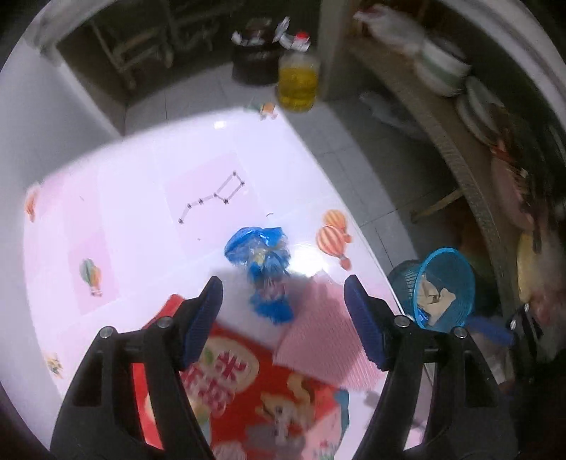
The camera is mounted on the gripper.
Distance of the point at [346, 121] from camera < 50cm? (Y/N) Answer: N
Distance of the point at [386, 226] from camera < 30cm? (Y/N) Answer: N
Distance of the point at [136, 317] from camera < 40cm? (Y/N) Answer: Y
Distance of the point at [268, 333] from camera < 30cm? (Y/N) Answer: Y
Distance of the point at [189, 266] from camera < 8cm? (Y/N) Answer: N
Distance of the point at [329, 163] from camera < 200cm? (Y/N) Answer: Y
